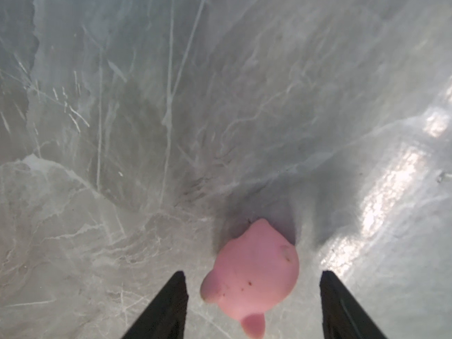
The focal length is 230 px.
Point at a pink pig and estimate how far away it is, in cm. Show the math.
Position in the image: (251, 280)
Opposite edges: (228, 315), (279, 232)
Span in pixels = sqrt((279 - 228)**2 + (315 - 232)**2) = 97 px
Physical span ~ 3.9 cm
Distance from the camera = focal length * physical span / span in pixels = 230 * 3.9 / 97 = 9.2 cm
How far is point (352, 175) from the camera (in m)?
0.095
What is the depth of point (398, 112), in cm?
8.4
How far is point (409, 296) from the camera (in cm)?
10.5
